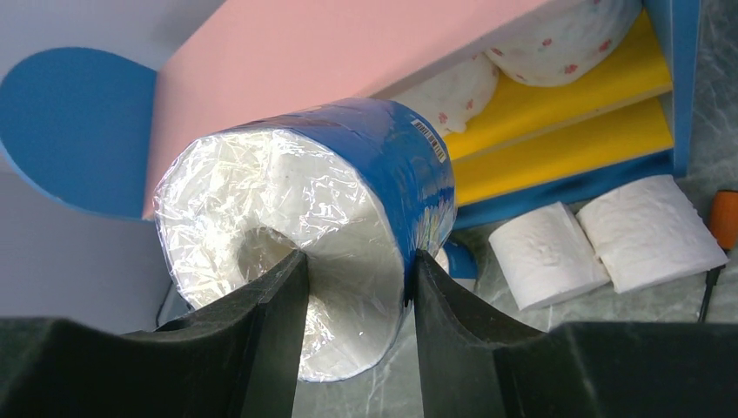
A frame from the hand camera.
Input: Compare the depth of the surface at x=297, y=245 and the surface at x=359, y=38; which is closer to the camera? Answer in a sentence.
Output: The surface at x=297, y=245 is closer to the camera.
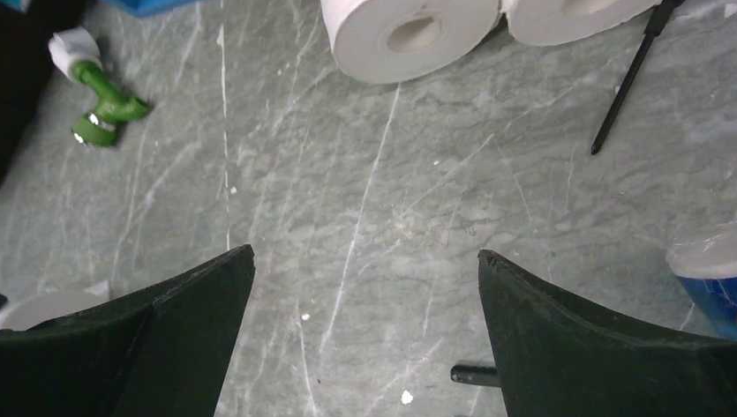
Input: Compare the depth of the surface at x=442, y=322 and the surface at x=150, y=182; which is closer to the camera? Answer in a sentence.
Output: The surface at x=442, y=322 is closer to the camera.
